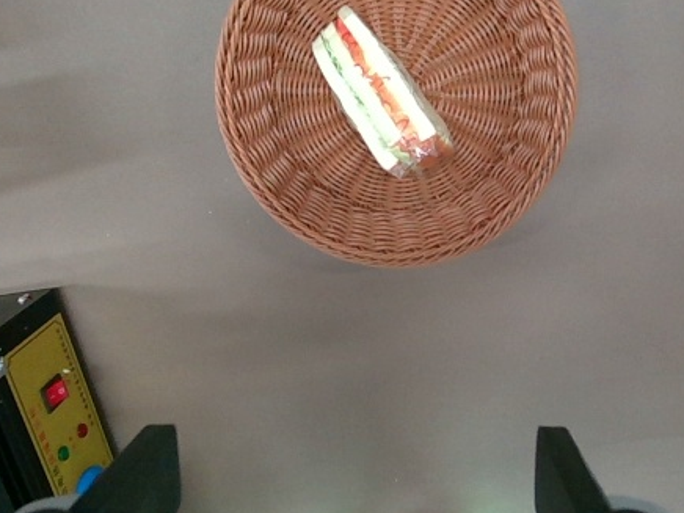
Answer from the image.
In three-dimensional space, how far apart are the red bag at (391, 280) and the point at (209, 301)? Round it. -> can't see any red bag
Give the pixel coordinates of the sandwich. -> (380, 96)
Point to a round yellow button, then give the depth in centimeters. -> no round yellow button visible
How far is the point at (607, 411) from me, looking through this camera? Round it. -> 63 cm
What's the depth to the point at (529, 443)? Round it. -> 65 cm
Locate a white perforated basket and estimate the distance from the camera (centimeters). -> not in the image
